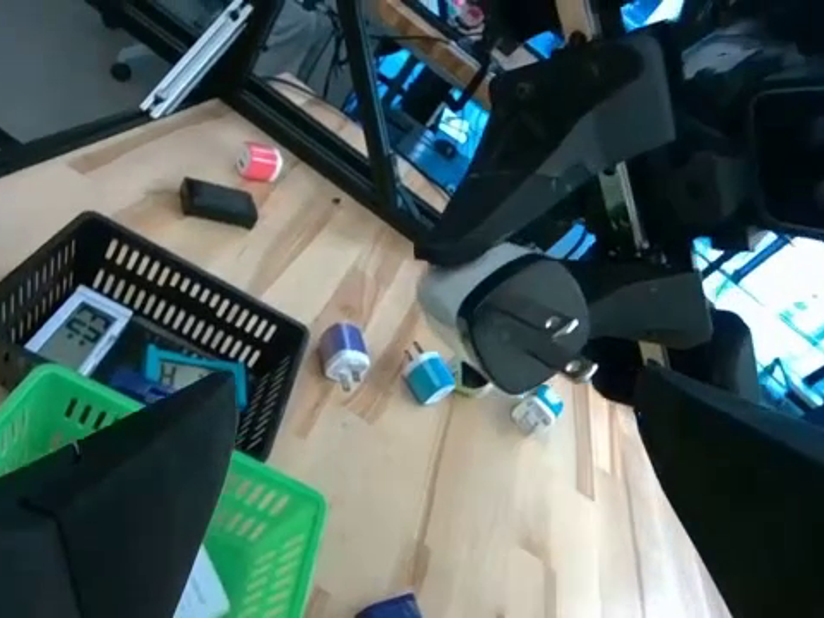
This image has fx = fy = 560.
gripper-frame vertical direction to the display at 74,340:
Down.
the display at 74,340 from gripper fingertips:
28.2 cm.
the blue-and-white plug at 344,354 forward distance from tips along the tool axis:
28.0 cm.
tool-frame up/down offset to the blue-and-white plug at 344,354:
Down: 12.3 cm.
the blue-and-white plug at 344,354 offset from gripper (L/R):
Left: 5.0 cm.
